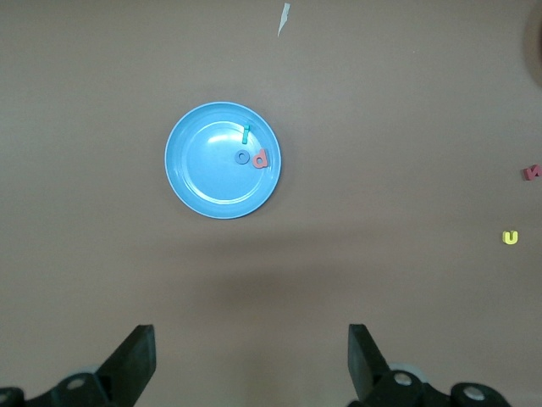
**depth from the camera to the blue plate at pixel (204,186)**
583 millimetres

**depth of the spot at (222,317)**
625 millimetres

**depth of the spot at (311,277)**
614 millimetres

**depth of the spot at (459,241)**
603 millimetres

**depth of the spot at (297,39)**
555 millimetres

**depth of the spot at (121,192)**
593 millimetres

